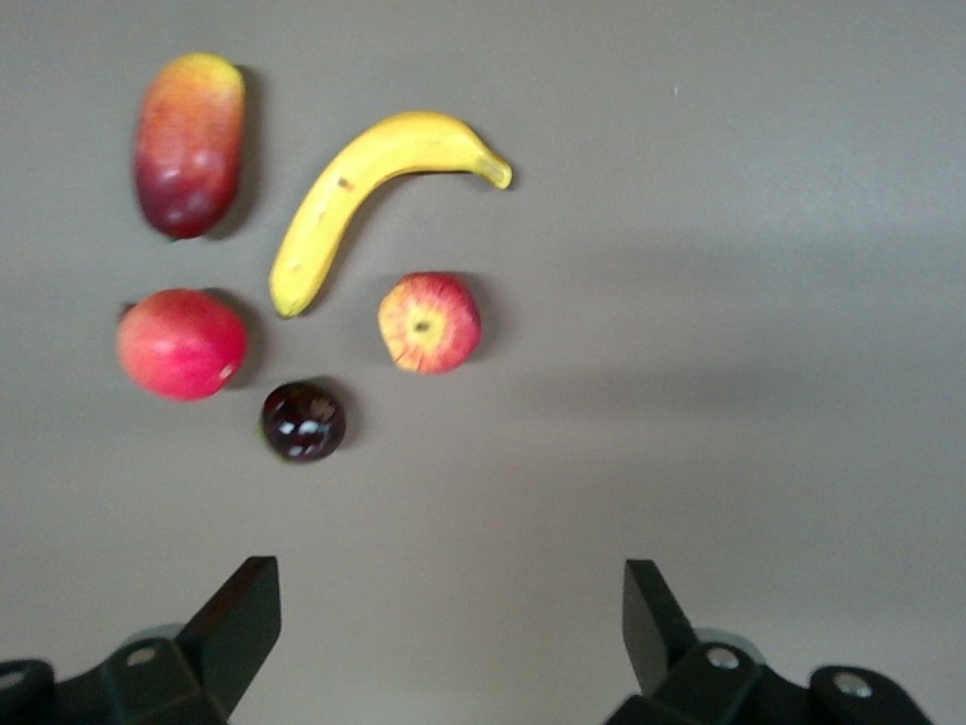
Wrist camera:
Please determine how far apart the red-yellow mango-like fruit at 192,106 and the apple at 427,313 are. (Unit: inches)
7.8 inches

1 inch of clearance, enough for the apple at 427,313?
no

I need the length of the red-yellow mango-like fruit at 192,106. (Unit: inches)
4.6 inches

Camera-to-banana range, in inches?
15.0 inches

